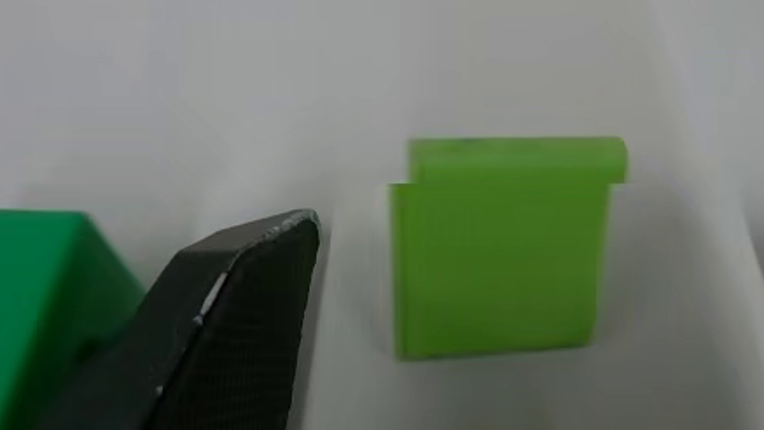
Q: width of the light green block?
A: Close to 1.3 inches.
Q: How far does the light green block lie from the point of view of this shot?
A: Roughly 3.9 inches from the viewpoint.
